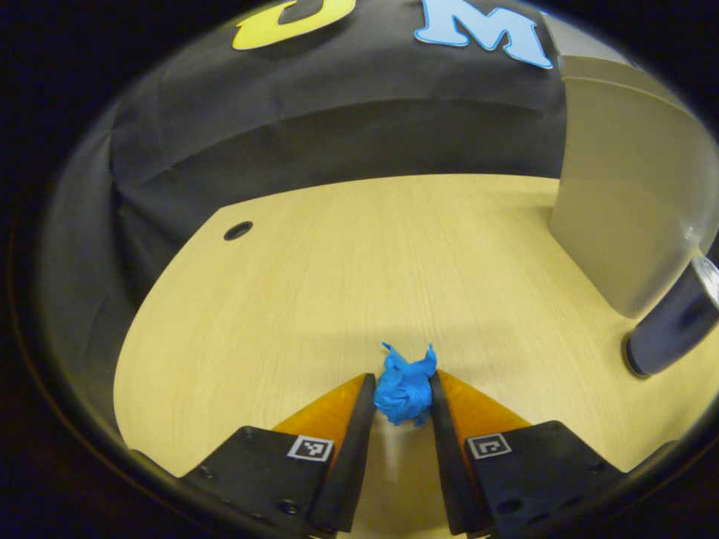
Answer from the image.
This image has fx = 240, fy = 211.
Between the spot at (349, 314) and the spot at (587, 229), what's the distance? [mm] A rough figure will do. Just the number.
280
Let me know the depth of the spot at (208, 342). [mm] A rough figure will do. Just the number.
213
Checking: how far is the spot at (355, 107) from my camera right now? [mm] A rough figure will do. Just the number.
367
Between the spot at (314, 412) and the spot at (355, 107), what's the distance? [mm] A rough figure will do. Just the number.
512
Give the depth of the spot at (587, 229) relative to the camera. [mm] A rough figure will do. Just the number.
171
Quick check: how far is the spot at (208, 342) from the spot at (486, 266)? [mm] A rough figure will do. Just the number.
313
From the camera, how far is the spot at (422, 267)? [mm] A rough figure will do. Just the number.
240
